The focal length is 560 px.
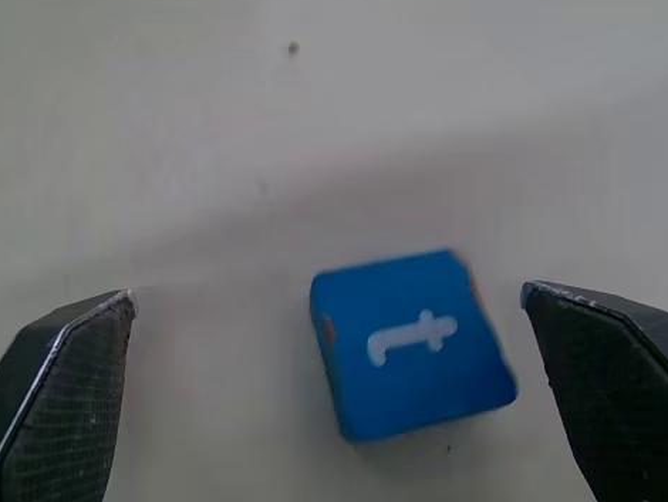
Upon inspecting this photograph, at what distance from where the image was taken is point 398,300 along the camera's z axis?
10.1 centimetres

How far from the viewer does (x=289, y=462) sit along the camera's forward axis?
0.097m

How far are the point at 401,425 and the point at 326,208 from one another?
50 millimetres

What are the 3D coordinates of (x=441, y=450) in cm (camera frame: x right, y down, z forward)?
(2.0, 3.7, 10.3)

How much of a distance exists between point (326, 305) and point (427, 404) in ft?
0.078

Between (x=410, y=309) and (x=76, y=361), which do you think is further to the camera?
(x=410, y=309)

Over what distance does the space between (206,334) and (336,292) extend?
27mm

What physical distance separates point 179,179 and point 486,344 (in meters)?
0.070

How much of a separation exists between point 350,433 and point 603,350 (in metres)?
0.039

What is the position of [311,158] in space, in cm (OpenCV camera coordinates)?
(-0.5, -2.1, 12.7)

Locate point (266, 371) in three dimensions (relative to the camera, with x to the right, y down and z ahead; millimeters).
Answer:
(-13, 23, 105)

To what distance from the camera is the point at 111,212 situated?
0.370ft

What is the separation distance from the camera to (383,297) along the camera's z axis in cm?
10.1

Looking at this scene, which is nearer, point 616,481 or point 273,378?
point 616,481

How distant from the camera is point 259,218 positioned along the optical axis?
0.389 ft

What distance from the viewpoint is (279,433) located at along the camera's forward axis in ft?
0.327

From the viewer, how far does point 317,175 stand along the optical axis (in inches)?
4.95

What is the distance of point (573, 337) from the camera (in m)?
0.087

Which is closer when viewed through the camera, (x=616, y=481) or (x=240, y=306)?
(x=616, y=481)

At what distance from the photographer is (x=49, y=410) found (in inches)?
2.45

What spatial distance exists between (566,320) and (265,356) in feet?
0.172
